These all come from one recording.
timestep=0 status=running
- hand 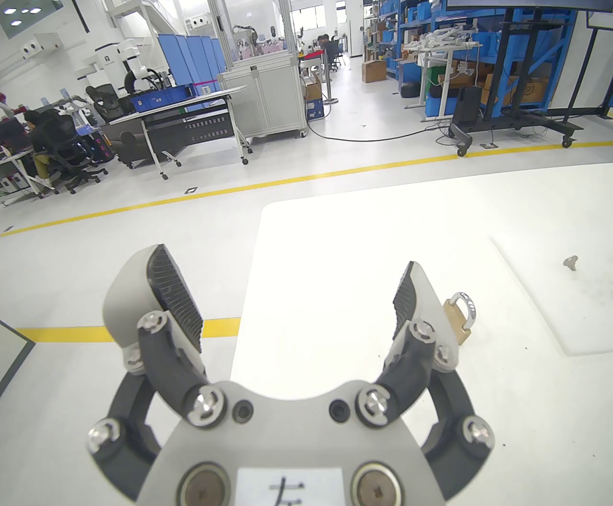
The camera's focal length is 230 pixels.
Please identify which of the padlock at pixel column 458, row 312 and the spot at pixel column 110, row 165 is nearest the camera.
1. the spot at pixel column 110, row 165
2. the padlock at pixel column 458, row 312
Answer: 2. the padlock at pixel column 458, row 312
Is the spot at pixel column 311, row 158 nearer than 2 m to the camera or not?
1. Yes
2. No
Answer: 2. No
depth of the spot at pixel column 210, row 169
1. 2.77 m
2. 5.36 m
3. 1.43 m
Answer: 1. 2.77 m
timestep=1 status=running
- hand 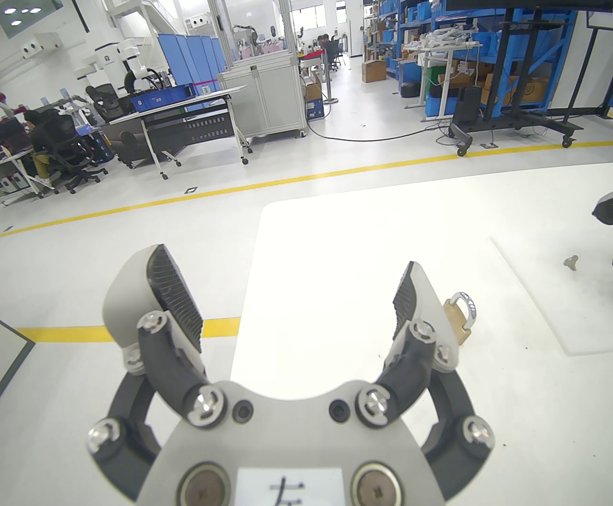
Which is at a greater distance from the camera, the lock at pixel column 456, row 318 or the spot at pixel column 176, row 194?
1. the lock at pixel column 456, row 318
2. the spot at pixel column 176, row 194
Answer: 2. the spot at pixel column 176, row 194
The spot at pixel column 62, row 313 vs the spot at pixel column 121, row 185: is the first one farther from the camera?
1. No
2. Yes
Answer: 1. No
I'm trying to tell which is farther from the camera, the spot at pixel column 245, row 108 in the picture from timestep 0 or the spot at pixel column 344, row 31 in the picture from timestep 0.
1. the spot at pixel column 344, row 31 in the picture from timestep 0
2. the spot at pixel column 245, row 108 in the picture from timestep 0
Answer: 1. the spot at pixel column 344, row 31 in the picture from timestep 0
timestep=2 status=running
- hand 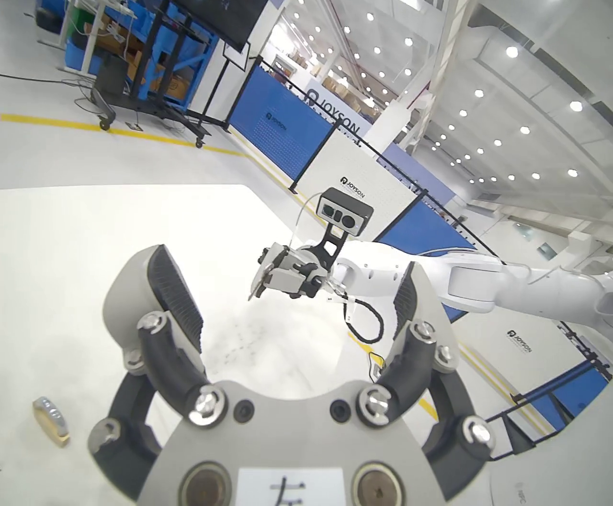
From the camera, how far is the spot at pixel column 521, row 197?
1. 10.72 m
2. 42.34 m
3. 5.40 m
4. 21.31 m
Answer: 3. 5.40 m
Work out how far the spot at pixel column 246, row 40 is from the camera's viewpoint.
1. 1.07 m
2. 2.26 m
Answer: 2. 2.26 m
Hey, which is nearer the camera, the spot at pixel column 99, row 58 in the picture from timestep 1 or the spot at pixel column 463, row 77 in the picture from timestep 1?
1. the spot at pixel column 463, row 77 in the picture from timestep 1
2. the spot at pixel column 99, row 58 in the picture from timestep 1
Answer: 1. the spot at pixel column 463, row 77 in the picture from timestep 1
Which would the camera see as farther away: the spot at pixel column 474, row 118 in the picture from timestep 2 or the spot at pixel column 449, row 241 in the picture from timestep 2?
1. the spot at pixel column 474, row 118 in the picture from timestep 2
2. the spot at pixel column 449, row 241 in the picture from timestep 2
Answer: 1. the spot at pixel column 474, row 118 in the picture from timestep 2
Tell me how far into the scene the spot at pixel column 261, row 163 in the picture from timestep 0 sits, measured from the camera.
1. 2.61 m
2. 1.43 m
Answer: 1. 2.61 m
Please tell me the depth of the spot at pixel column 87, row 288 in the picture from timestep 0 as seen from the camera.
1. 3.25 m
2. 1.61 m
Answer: 2. 1.61 m
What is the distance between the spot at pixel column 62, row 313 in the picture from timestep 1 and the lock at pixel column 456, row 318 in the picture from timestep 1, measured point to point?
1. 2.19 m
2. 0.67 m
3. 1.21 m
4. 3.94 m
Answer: 1. 2.19 m
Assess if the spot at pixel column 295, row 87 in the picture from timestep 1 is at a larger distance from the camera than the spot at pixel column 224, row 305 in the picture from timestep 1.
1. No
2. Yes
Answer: 2. Yes
